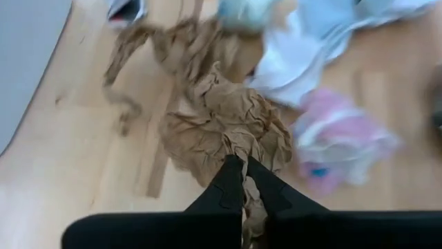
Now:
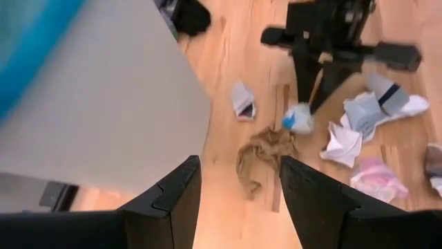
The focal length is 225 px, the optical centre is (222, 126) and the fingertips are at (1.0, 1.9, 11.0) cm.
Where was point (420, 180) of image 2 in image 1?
[420, 131]
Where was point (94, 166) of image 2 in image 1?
out of view
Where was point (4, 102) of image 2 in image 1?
out of view
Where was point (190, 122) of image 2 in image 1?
out of view
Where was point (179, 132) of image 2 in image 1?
out of view
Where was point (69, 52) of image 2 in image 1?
out of view
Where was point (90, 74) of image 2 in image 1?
out of view
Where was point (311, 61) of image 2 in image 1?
out of view
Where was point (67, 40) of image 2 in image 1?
out of view
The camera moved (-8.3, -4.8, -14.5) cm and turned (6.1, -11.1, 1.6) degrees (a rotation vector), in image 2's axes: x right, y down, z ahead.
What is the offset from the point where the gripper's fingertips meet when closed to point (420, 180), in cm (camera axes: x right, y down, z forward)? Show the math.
Same point in image 1: (420, 131)
Lens distortion: small
Corrected for the turn = (420, 131) rotated by (-6.1, 11.1, -1.6) degrees = (517, 152)
Shift in x = 517 - 420 = 97 px
Pixels from centre = 517 - 222 = 295 px
Depth = (focal length · move right - pixels from centre · move ahead) / shift = (225 · (-8.3) - 295 · (-14.5)) / 97 = (-1867.5 - (-4277.5)) / 97 = 2410 / 97 = 24.8 cm
Right of the camera ≈ 22.1 cm
Down from the camera ≈ 6.1 cm
Offset = (right, down, depth) - fingertips = (22.1, 6.1, 24.8) - (1.0, 1.9, 11.0) = (21.1, 4.2, 13.8) cm
Between the fingers? no
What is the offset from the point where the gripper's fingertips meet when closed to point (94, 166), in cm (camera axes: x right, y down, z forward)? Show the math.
Same point in image 1: out of view, so can't triangulate
Estimated depth ≈ 18.0 cm
Right of the camera ≈ -10.4 cm
Down from the camera ≈ 3.2 cm
Offset = (right, down, depth) - fingertips = (-10.4, 3.2, 18.0) - (1.0, 1.9, 11.0) = (-11.4, 1.3, 7.0) cm
Between the fingers? no
